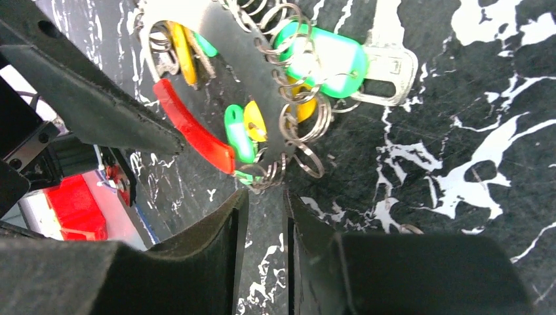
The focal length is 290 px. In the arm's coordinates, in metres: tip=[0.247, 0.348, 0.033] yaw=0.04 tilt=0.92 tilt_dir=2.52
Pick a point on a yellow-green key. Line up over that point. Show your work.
Yellow-green key: at (340, 52)
Spot straight below the gripper: (274, 189)
Gap right in the picture: about 0.037 m
Gap up in the picture: about 0.070 m
Picture right, in the arm's axes = (cos(yaw), sin(yaw)) = (cos(0.04), sin(0.04)) = (0.999, 0.040)
Picture up, in the arm's axes = (-sin(yaw), cos(yaw)) = (-0.040, 0.999)
Move = gap right * picture right + gap up * picture up = 0.037 * (0.999, 0.040) + 0.070 * (-0.040, 0.999) = (0.034, 0.071) m
Goal = tip + move = (0.247, 0.348) + (0.034, 0.071) = (0.281, 0.419) m
Length of the move = sqrt(0.034^2 + 0.071^2) = 0.079 m
Lined up already (within 0.02 m)? 0.079 >= 0.02, so no
